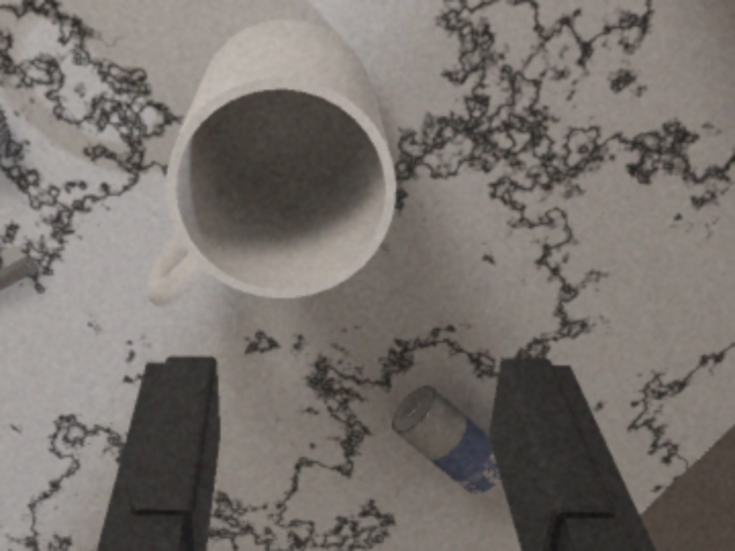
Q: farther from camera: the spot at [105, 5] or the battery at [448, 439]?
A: the battery at [448, 439]
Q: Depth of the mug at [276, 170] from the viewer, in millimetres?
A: 355 mm
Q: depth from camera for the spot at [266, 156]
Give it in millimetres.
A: 352 mm
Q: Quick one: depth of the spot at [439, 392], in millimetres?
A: 408 mm
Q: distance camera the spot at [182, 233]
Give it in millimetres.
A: 269 mm
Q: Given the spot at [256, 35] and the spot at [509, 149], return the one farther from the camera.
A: the spot at [509, 149]
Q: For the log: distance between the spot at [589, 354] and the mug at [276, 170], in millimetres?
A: 162 mm
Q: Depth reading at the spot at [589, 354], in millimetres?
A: 404 mm
